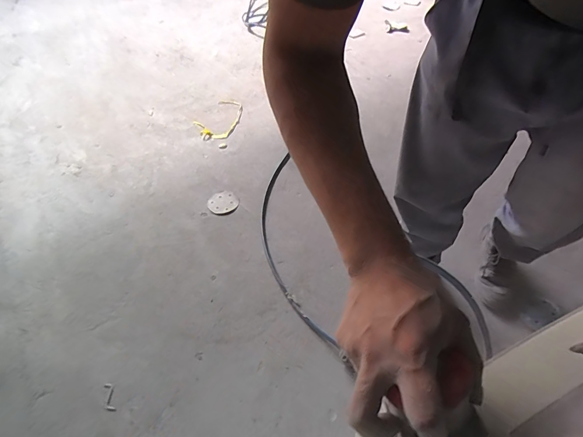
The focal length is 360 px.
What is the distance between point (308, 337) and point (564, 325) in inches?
27.94

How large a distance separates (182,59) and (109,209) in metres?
1.267

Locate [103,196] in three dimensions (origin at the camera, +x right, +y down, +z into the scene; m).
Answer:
(-0.717, -0.083, 1.381)

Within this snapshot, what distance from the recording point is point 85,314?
3.547 ft

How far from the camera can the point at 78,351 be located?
1.009 metres

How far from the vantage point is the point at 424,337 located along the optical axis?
25.3cm

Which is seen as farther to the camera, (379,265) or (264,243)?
(264,243)

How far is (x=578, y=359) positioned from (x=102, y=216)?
1386 millimetres

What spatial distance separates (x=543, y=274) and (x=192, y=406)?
1.031m

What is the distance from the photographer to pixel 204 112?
1.714 meters

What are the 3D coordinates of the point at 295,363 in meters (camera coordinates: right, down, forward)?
(0.012, 0.384, 0.956)

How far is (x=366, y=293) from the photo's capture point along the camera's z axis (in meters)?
0.295

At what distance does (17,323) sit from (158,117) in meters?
1.079

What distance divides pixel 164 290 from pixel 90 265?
28.1 centimetres

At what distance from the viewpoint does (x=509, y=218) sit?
814 mm

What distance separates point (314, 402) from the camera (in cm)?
89.4

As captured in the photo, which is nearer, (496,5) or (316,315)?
(496,5)

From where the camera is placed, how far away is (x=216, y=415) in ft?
2.932

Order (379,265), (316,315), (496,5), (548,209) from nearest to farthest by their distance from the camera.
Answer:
1. (379,265)
2. (496,5)
3. (548,209)
4. (316,315)

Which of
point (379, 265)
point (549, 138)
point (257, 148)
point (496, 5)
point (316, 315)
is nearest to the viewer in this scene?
point (379, 265)

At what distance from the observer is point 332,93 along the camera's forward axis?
0.363 metres

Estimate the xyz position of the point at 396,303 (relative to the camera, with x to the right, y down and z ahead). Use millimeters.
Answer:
(80, 65, 274)

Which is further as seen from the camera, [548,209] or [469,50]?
[548,209]
